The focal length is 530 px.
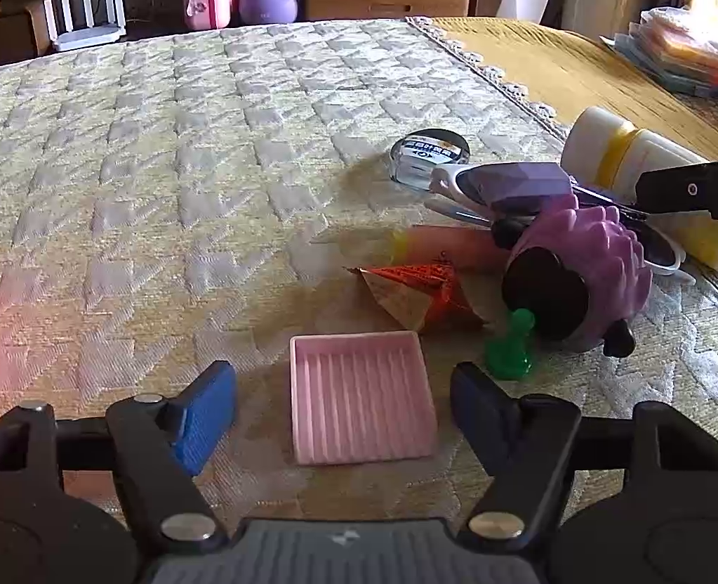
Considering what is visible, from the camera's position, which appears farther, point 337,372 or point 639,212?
point 639,212

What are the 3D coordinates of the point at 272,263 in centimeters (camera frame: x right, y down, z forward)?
(-3.5, -1.1, 21.1)

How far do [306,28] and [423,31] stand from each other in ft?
0.360

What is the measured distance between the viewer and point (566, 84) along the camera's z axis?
38.1cm

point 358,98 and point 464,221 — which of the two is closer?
point 464,221

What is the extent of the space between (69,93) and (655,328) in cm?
39.8

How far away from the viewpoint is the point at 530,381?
174 millimetres

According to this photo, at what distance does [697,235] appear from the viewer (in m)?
0.202

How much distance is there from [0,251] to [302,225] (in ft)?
0.481

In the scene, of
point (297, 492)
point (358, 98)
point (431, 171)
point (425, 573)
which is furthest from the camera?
point (358, 98)

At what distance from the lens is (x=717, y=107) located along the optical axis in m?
0.404

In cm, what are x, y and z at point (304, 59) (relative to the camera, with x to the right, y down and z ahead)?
(-4.2, -18.0, 38.1)

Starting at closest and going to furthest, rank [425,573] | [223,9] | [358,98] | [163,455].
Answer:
[425,573]
[163,455]
[358,98]
[223,9]

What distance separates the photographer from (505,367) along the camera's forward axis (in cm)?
17.3

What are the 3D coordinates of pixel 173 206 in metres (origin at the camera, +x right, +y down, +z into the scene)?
(-0.088, -0.040, 0.237)

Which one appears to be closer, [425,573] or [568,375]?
[425,573]

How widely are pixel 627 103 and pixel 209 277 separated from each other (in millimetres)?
356

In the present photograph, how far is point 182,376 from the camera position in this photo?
16.8 centimetres

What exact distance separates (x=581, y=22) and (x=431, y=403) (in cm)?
178.2

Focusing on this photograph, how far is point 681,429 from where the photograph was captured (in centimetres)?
7.9

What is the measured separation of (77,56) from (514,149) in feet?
1.172

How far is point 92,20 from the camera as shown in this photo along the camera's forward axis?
1.374 meters

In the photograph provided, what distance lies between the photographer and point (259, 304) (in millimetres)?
194
